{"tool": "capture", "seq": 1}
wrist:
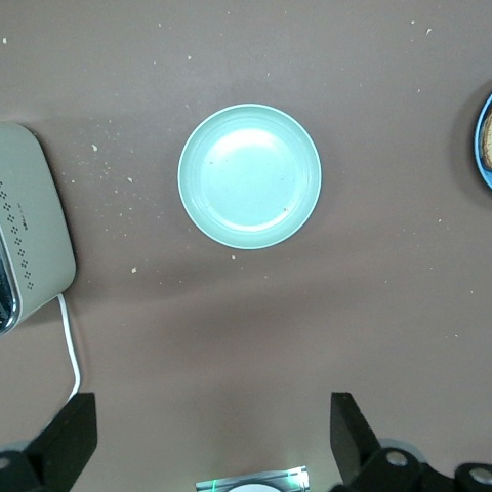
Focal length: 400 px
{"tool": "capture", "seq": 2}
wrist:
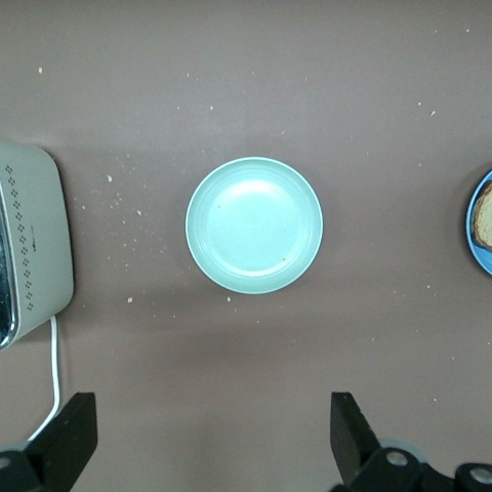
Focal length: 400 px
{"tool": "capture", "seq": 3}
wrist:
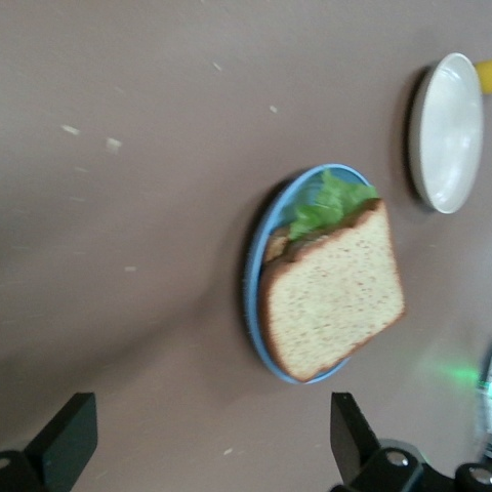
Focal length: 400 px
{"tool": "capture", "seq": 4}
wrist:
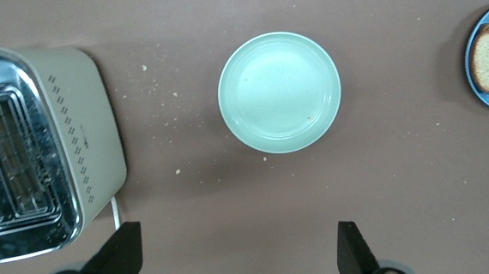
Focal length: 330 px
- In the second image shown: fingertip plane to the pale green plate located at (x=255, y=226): 43.6cm
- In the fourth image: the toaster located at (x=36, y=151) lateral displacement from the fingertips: 24.6cm to the left
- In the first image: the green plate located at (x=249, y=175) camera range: 56.7cm
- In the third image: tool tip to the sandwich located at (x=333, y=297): 18.5cm
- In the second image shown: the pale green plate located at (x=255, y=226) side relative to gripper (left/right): Right
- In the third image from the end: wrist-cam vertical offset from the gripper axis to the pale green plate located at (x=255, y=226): 5.9cm up
